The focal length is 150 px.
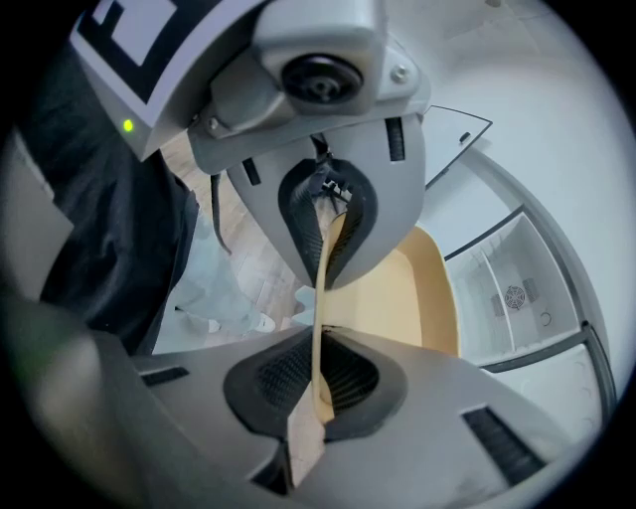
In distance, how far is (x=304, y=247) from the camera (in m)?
0.106

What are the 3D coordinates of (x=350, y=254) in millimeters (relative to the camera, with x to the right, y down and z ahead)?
(22, 1, 104)

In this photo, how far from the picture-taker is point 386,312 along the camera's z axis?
14.5 centimetres

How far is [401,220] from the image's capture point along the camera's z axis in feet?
0.272

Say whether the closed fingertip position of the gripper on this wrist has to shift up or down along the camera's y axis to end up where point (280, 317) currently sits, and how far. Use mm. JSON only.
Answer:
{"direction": "down", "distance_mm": 419}

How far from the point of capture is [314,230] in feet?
0.376

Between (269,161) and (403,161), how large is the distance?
0.228 feet

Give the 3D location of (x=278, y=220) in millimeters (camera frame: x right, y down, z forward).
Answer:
(-26, -21, 95)

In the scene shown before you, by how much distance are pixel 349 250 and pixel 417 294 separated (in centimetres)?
13.1

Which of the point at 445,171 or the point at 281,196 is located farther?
the point at 445,171

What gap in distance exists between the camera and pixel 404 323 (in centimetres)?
14.5

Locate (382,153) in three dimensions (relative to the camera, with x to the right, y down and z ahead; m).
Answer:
(0.031, -0.048, 0.062)

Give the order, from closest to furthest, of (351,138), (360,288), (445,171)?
(351,138), (360,288), (445,171)

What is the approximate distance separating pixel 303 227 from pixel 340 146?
0.056 metres

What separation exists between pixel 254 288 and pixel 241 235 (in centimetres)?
46.0

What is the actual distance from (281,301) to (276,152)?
1119 millimetres

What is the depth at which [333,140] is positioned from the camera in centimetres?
6.2

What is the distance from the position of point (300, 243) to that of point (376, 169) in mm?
65

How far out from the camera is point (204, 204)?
3.791ft

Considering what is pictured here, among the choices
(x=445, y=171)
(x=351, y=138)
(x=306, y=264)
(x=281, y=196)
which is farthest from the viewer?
(x=445, y=171)

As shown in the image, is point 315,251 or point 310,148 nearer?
point 310,148

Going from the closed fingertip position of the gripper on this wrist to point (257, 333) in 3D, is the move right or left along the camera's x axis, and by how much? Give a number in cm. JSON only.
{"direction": "left", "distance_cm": 38.9}

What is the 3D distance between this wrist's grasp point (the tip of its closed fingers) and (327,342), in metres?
0.032

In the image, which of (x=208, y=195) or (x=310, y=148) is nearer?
(x=310, y=148)

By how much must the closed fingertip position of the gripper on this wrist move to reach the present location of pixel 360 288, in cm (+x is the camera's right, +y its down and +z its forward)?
(4.8, -1.7, 3.6)

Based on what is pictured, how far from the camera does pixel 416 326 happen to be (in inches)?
5.78

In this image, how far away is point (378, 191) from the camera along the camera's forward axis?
0.074 meters
